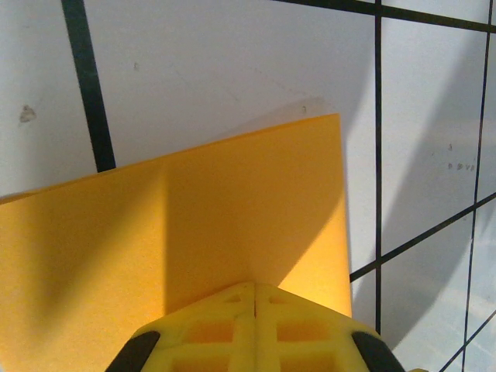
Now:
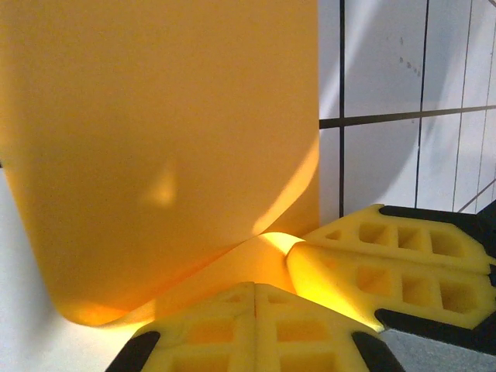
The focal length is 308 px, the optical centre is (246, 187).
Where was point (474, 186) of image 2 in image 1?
out of view
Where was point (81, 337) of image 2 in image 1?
out of view
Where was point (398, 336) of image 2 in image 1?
out of view
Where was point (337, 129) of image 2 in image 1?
[373, 271]
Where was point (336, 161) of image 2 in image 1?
[372, 301]
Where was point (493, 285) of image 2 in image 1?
out of view
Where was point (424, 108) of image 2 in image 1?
[479, 199]
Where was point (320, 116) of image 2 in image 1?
[353, 269]
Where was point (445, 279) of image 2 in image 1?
out of view
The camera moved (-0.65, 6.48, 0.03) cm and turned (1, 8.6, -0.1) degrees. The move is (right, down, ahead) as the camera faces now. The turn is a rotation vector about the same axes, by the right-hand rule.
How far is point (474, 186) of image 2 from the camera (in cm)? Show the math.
Same point in image 1: out of view, so can't triangulate
Depth ≈ 34.1 cm
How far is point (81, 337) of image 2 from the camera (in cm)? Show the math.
Same point in image 1: out of view, so can't triangulate
Depth ≈ 7.3 cm
